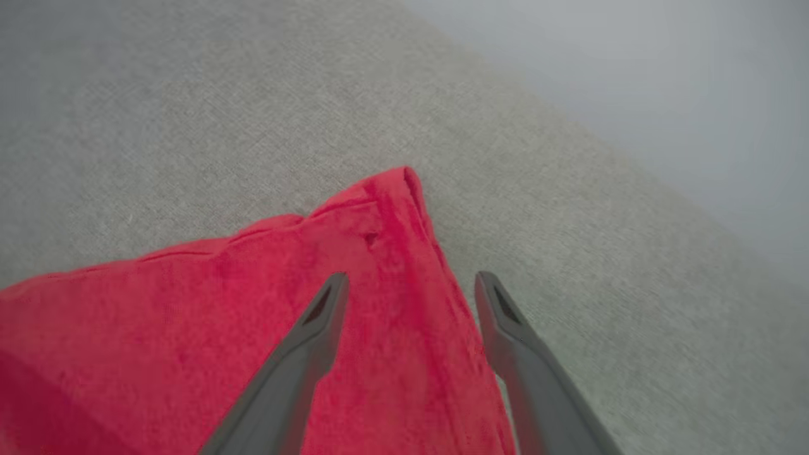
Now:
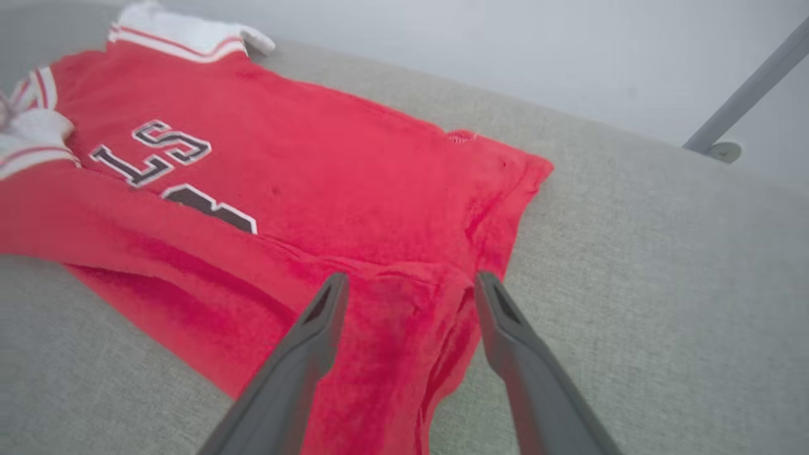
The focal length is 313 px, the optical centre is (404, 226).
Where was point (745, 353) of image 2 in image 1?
out of view
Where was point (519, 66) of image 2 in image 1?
[723, 144]
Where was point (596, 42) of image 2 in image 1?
out of view
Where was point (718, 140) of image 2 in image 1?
out of view
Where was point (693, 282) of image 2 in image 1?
out of view
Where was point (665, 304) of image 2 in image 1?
out of view
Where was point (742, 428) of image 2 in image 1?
out of view
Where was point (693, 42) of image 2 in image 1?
out of view
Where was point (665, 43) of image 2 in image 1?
out of view
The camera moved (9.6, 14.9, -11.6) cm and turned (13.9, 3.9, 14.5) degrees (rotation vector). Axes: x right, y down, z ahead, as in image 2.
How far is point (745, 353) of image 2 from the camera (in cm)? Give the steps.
In image 1: out of view, so can't triangulate
Depth by eye ≈ 17.9 cm
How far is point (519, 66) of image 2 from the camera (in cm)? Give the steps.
In image 1: (723, 144)
Lens distortion: too large to triangulate
Depth by eye ≈ 43.3 cm
